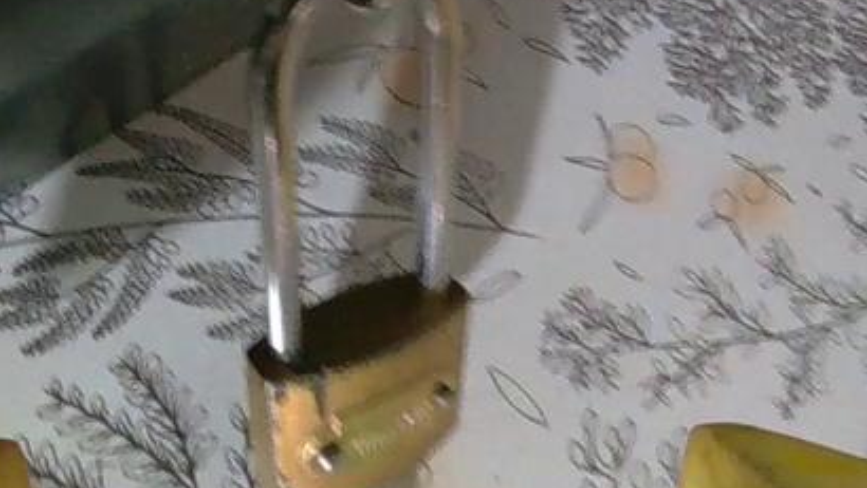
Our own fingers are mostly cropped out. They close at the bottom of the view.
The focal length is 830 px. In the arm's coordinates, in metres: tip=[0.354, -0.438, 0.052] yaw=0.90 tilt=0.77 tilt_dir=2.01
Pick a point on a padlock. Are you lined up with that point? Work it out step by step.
Padlock: at (358, 372)
Spot straight below the gripper: (331, 466)
Offset right in the image ≈ 0.001 m
Offset up in the image ≈ 0.011 m
Image right, in the arm's axes = (cos(yaw), sin(yaw)) = (cos(0.90), sin(0.90)) = (0.622, 0.783)
Image up, in the arm's axes = (-sin(yaw), cos(yaw)) = (-0.783, 0.622)
Move = offset right × image right + offset up × image up = 0.001 × (0.622, 0.783) + 0.011 × (-0.783, 0.622) = (-0.008, 0.008) m
Target = tip + move = (0.354, -0.438) + (-0.008, 0.008) = (0.346, -0.430) m
Distance to move = √((-0.008)² + 0.008²) = 0.011 m
Lined up (within 0.02 m)? 0.011 < 0.02, so yes
